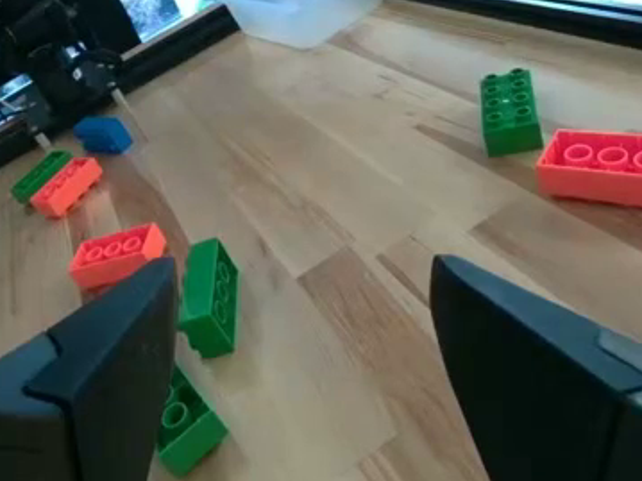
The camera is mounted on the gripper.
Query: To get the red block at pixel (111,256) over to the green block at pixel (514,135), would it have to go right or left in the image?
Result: right
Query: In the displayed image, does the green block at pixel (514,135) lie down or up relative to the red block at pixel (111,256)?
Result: up
